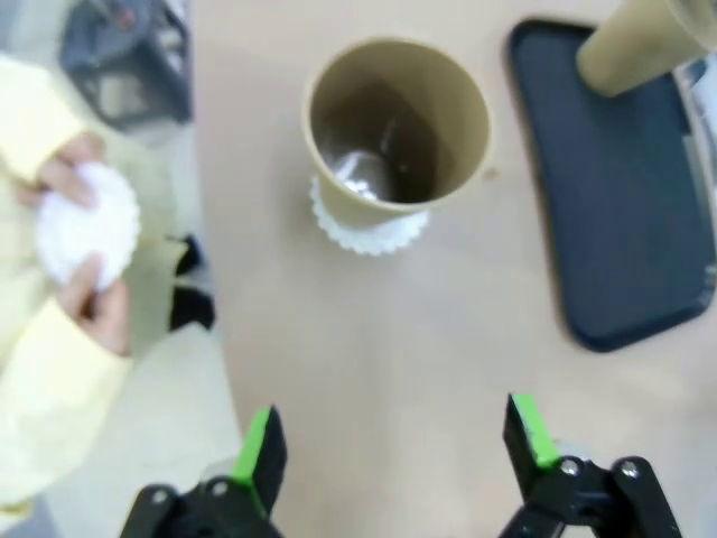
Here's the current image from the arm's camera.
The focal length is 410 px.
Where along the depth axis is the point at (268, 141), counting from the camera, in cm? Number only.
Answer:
31.3
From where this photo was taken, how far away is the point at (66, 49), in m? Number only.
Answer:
0.714
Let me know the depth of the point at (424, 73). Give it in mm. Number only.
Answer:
186
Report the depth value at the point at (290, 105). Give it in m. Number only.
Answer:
0.315
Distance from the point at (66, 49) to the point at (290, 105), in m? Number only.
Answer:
0.877
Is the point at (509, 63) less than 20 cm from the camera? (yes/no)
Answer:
No
